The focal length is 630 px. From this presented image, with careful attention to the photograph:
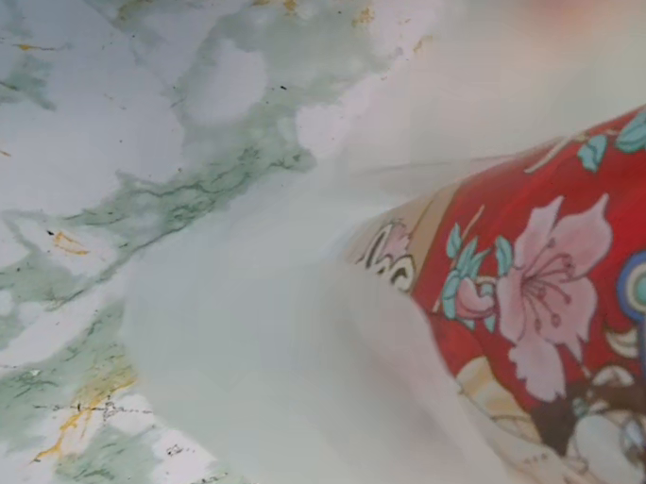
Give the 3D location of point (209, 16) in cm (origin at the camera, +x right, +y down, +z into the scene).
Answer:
(-4.3, -9.2, 31.0)

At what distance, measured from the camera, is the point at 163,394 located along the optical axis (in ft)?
0.95

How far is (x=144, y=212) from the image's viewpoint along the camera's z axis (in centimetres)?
29.5

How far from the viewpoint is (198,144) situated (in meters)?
0.30

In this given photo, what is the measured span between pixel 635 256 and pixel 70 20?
27.1cm

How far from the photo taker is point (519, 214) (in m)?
0.10

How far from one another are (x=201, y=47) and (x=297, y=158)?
0.06 m

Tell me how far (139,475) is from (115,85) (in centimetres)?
14.7

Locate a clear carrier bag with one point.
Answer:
[339, 422]

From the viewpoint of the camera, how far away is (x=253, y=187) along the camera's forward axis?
0.31 meters

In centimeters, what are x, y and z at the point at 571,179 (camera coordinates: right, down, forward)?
(3.9, -0.9, 9.3)

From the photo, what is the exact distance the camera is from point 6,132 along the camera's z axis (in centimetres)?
28.8

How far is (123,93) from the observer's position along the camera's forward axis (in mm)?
299

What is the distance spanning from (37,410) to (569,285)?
0.792 ft

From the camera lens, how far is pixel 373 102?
0.32 m

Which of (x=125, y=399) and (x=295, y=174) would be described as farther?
(x=295, y=174)
